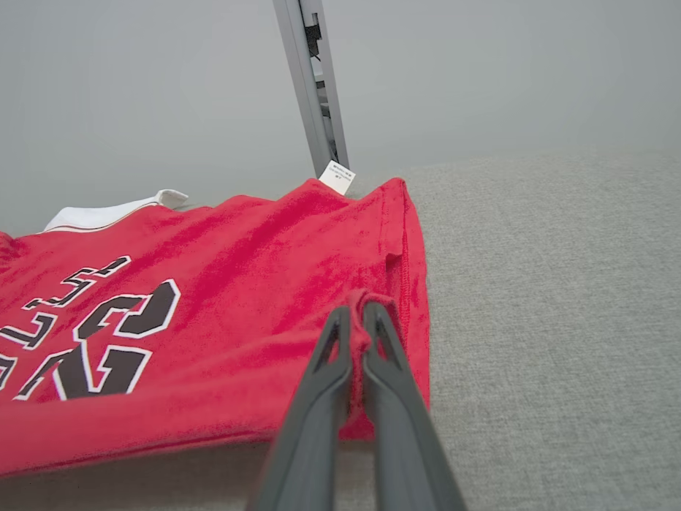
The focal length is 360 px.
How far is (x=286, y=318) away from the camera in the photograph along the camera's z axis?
19.4 cm

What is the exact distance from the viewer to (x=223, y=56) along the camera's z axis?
0.561 metres

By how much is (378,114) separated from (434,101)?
93 mm

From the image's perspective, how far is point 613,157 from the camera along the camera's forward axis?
13.31 inches

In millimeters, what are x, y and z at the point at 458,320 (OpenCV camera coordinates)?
(64, 35, 193)

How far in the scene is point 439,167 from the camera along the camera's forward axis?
15.09 inches

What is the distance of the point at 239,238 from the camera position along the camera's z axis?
0.255 m

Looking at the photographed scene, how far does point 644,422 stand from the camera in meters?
0.141

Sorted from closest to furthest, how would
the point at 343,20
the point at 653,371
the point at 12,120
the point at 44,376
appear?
the point at 653,371 < the point at 44,376 < the point at 343,20 < the point at 12,120

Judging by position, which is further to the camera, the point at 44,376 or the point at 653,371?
the point at 44,376

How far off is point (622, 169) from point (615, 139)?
0.371m

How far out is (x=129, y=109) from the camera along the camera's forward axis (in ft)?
2.012

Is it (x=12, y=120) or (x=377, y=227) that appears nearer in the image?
(x=377, y=227)

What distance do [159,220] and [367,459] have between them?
0.902ft

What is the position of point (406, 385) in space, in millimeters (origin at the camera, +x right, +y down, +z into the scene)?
(13, 26, 72)

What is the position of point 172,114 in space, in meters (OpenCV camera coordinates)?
(-0.285, -0.240, 0.615)

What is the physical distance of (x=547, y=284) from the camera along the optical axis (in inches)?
8.12

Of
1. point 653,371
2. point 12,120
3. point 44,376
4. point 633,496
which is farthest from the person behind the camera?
point 12,120

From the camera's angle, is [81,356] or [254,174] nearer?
[81,356]

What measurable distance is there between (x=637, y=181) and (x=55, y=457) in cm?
41.7

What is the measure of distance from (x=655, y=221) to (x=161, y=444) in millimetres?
320

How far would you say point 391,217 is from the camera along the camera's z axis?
0.817 feet

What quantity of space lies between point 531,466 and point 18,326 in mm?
302
